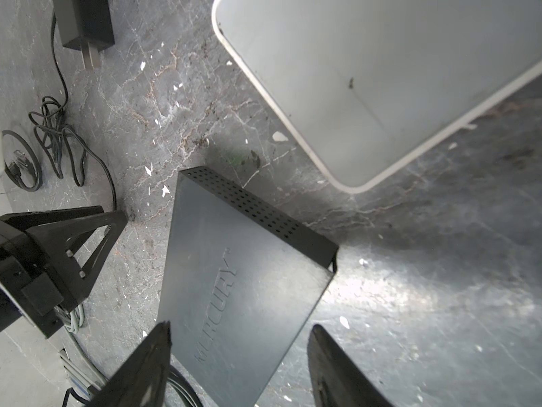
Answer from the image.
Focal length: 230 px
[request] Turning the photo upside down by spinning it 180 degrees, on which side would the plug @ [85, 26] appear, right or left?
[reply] right
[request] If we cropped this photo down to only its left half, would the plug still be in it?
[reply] yes
